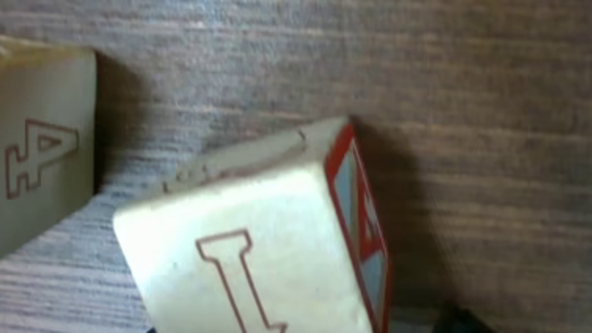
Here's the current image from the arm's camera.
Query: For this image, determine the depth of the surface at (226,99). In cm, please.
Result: 9.3 centimetres.
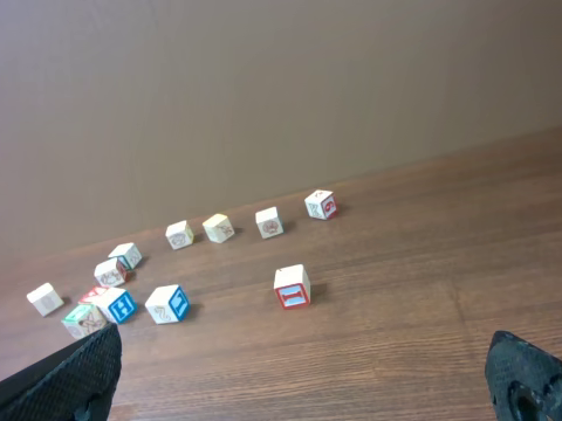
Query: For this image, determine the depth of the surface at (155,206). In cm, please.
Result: 68.7 centimetres.
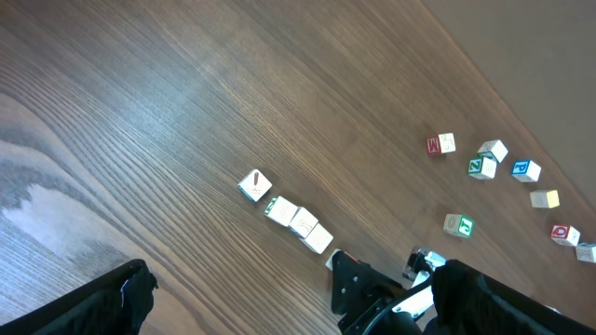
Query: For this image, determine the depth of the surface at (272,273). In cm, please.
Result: 40.9 centimetres.
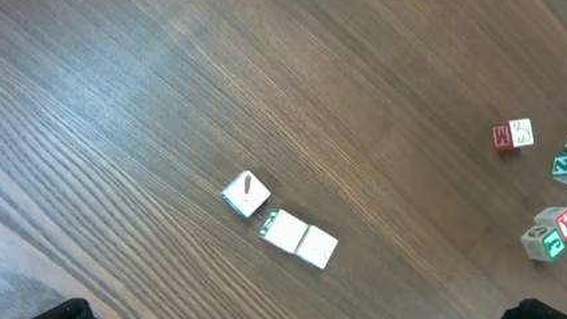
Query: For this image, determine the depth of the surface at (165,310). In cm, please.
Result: 38.5 centimetres.
